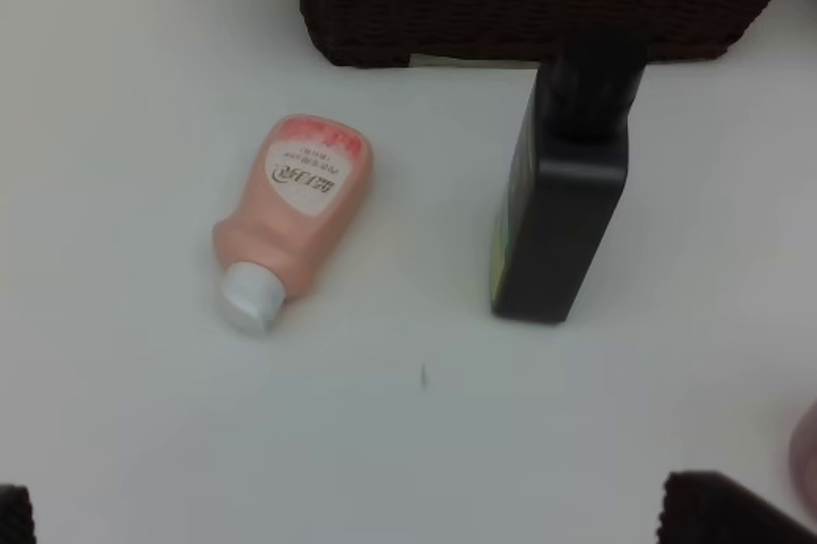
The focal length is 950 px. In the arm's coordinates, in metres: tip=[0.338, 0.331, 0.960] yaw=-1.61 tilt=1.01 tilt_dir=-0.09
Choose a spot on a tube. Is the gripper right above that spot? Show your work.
Tube: pixel (289, 216)
Where the gripper would land: below the image
Gap right in the image ≈ 0.001 m
Gap up in the image ≈ 0.218 m
Image right, in the arm's axes = (cos(yaw), sin(yaw)) = (cos(-1.61), sin(-1.61)) = (-0.039, -0.999)
Image up, in the arm's axes = (-sin(yaw), cos(yaw)) = (0.999, -0.039)
Move = gap right × image right + gap up × image up = 0.001 × (-0.039, -0.999) + 0.218 × (0.999, -0.039) = (0.218, -0.010) m
Goal = tip + move = (0.338, 0.331) + (0.218, -0.010) = (0.556, 0.321) m
Distance to move = √(0.218² + (-0.010)²) = 0.218 m
Lined up (within 0.02 m)? 0.218 ≥ 0.02, so no
